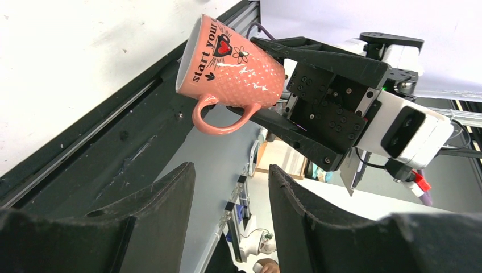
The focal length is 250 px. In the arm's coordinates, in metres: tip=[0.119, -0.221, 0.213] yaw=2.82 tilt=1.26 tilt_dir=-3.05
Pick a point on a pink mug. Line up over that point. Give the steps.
Pink mug: pixel (229, 75)
Where the gripper would land: (12, 119)
Gap right in the image: about 0.066 m
Gap up in the image: about 0.039 m
Image right, in the arm's axes = (cos(yaw), sin(yaw)) = (cos(2.82), sin(2.82)) = (-0.949, 0.316)
Image up, in the arm's axes = (-sin(yaw), cos(yaw)) = (-0.316, -0.949)
Move = gap right * image right + gap up * image up = 0.066 * (-0.949, 0.316) + 0.039 * (-0.316, -0.949) = (-0.075, -0.016) m
Goal = tip + move = (0.119, -0.221) + (-0.075, -0.016) = (0.044, -0.237) m
Length of the move = sqrt((-0.075)^2 + (-0.016)^2) = 0.077 m
Already lined up (within 0.02 m)? 0.077 >= 0.02, so no
